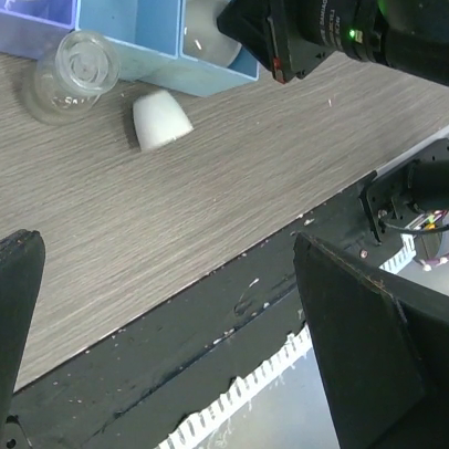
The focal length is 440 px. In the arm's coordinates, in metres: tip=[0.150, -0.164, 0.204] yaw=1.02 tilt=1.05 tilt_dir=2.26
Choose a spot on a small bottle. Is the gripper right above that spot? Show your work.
Small bottle: at (72, 77)
Spot straight below the gripper: (38, 230)
Gap right in the picture ≈ -0.002 m
Gap up in the picture ≈ 0.088 m
Picture right, in the arm's axes = (cos(yaw), sin(yaw)) = (cos(1.02), sin(1.02)) = (0.523, 0.852)
Picture up, in the arm's axes = (-sin(yaw), cos(yaw)) = (-0.852, 0.523)
Move = gap right × picture right + gap up × picture up = -0.002 × (0.523, 0.852) + 0.088 × (-0.852, 0.523) = (-0.076, 0.044) m
Target = tip + move = (0.150, -0.164) + (-0.076, 0.044) = (0.074, -0.120) m
Length of the move = √((-0.076)² + 0.044²) = 0.088 m
Lined up (within 0.02 m)? 0.088 ≥ 0.02, so no
